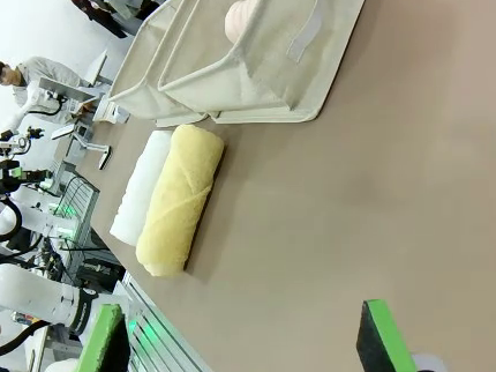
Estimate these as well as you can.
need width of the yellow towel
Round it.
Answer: Around 0.07 metres
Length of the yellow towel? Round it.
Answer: Around 0.22 metres
